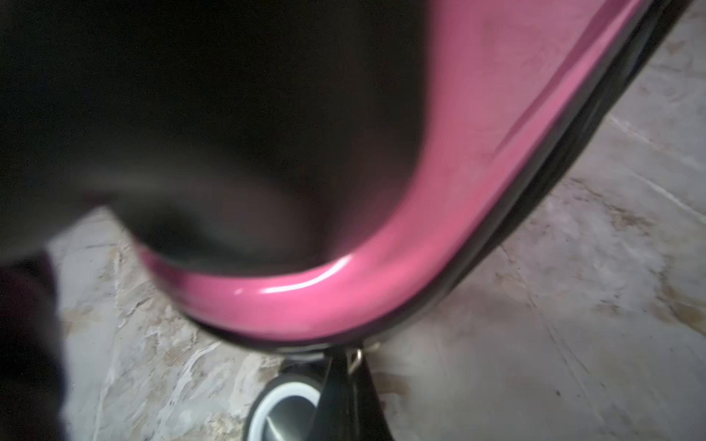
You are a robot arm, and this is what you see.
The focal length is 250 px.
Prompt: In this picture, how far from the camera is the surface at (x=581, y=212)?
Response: 18.9 centimetres

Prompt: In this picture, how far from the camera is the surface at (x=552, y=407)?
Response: 14.2 centimetres

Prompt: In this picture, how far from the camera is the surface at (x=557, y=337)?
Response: 15.7 centimetres

